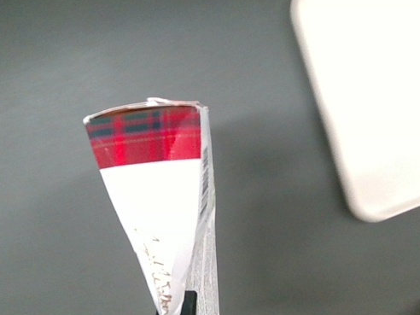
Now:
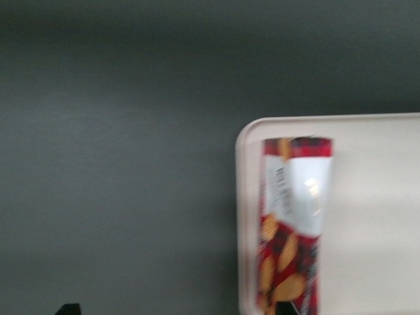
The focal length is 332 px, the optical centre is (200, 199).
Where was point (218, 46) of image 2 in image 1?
out of view
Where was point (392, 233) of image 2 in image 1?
out of view
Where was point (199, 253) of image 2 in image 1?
[294, 156]
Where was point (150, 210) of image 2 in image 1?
[225, 125]
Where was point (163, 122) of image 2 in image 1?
[207, 15]
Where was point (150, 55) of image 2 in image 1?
out of view
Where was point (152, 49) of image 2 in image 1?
out of view
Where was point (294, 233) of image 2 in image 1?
moved
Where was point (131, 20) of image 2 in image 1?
out of view
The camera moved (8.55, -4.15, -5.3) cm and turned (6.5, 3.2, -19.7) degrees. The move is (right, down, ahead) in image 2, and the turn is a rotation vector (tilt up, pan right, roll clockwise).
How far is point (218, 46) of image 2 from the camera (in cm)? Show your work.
Same point in image 1: out of view, so can't triangulate
Depth: about 38.2 cm
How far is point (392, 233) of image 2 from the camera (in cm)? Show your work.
Same point in image 1: out of view, so can't triangulate
Depth: about 42.0 cm
